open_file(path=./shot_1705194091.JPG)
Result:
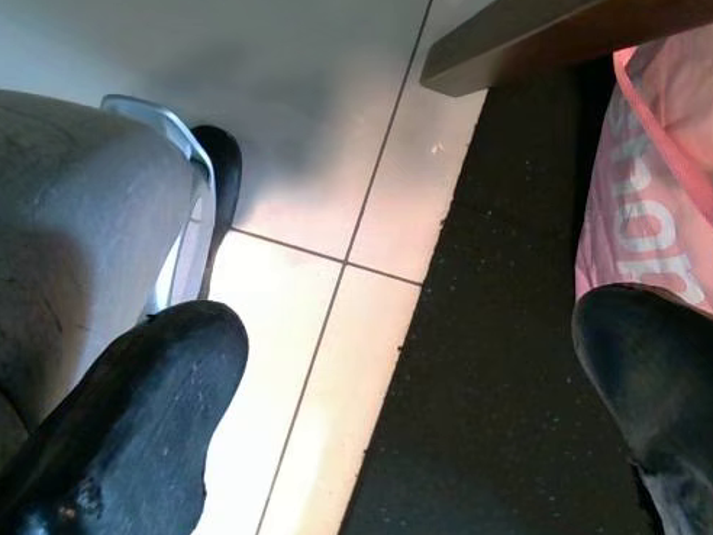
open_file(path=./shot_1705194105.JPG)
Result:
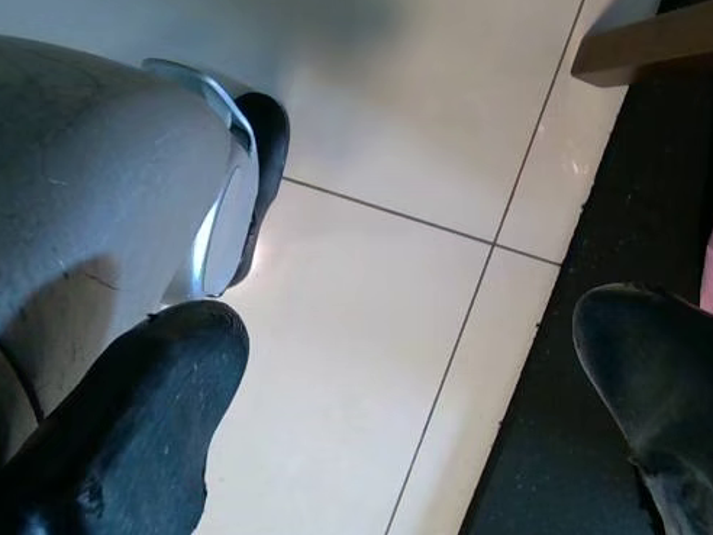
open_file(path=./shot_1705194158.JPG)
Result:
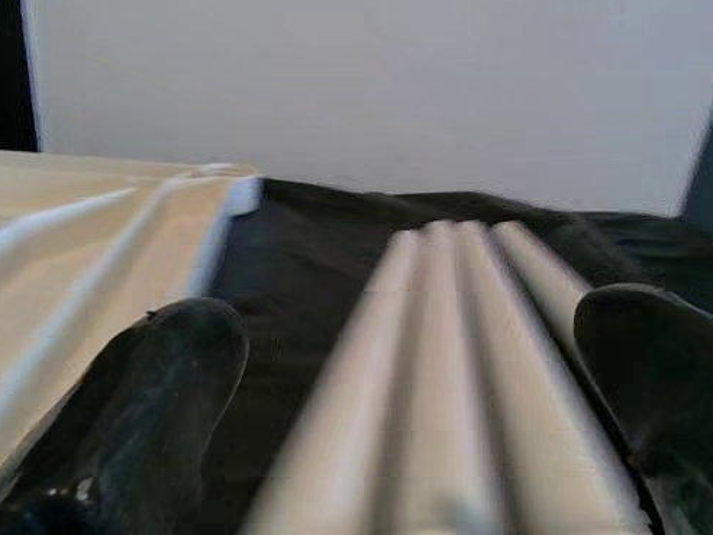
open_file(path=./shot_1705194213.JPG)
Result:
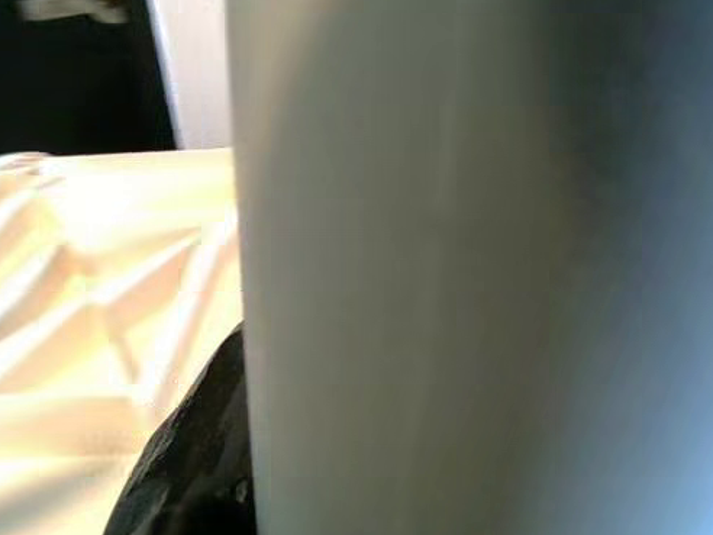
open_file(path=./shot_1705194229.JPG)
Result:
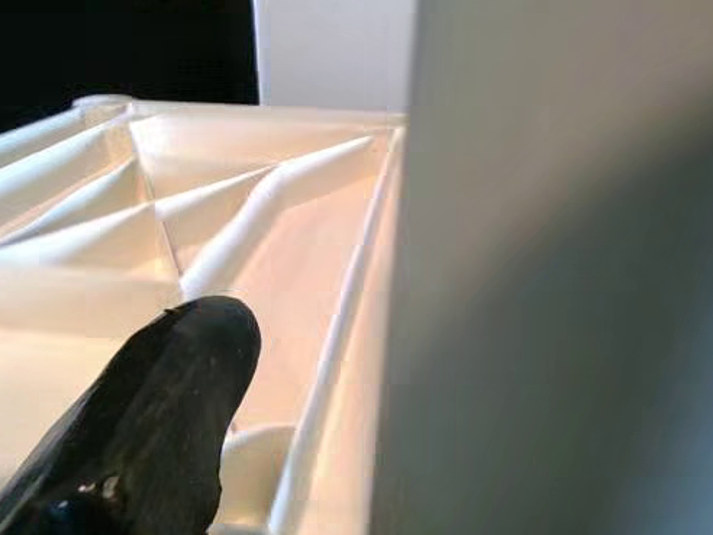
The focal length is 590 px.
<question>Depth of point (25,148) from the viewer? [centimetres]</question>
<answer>37.7 cm</answer>
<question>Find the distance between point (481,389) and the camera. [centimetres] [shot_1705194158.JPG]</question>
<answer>22.0 cm</answer>
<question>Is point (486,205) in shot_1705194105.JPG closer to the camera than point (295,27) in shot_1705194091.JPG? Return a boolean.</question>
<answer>false</answer>
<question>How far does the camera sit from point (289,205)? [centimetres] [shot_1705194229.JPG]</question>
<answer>33.3 cm</answer>
